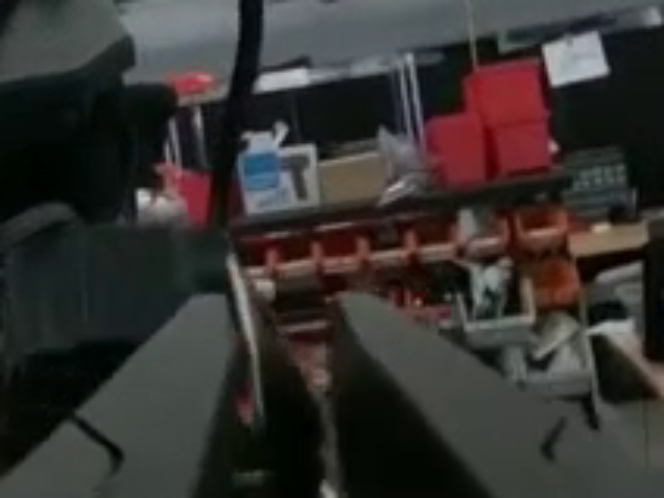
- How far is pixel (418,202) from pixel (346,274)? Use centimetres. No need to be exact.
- Around 23 centimetres.
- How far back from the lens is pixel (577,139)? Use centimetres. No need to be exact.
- Around 503 centimetres.
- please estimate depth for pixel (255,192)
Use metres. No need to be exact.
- Around 2.34 metres.
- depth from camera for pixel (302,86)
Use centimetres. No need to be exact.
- Around 474 centimetres.
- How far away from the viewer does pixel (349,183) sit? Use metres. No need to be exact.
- Around 2.35 metres.
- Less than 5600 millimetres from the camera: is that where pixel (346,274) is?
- Yes.
